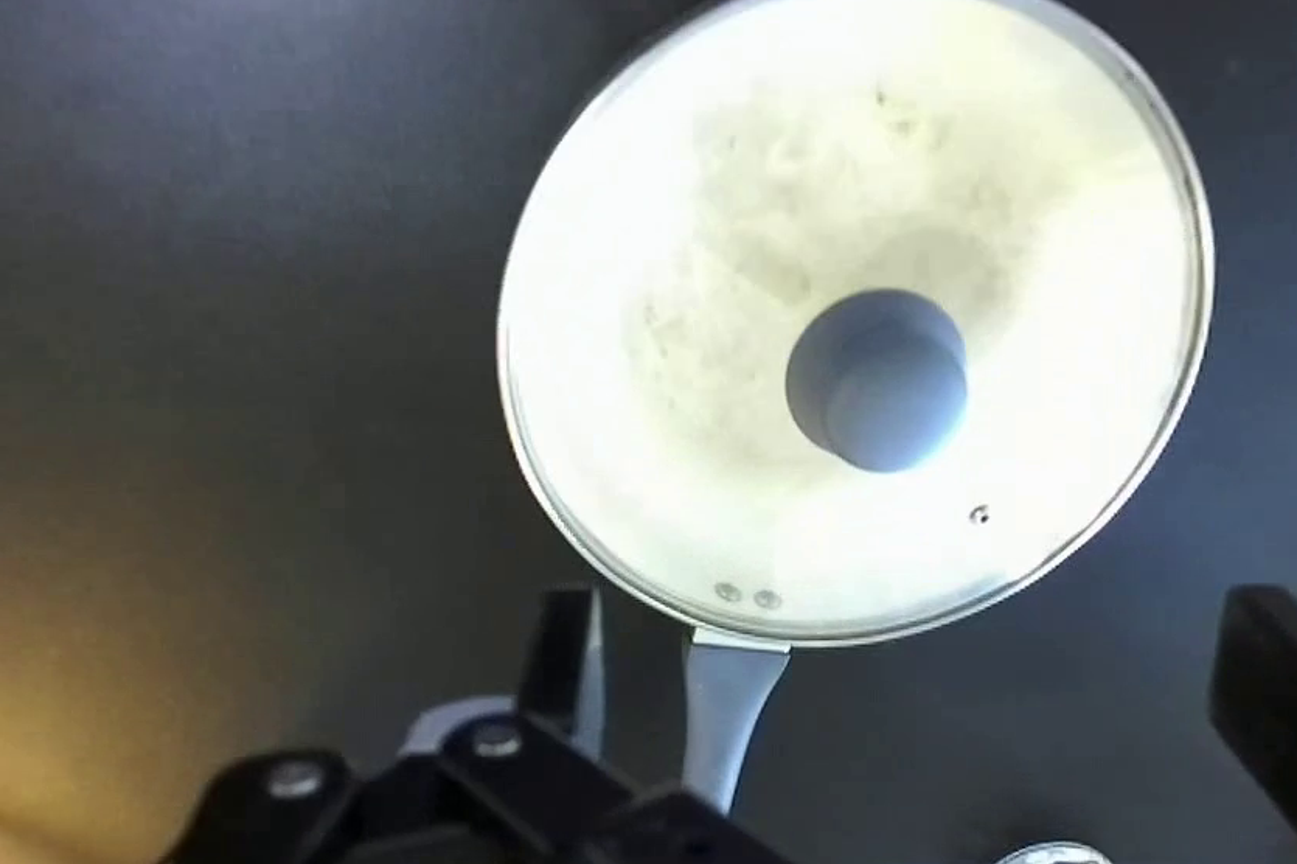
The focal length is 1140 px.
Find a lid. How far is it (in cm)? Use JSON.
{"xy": [693, 274], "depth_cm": 48.1}
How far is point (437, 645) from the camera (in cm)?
56.8
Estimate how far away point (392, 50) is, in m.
0.431
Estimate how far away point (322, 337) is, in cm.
48.3
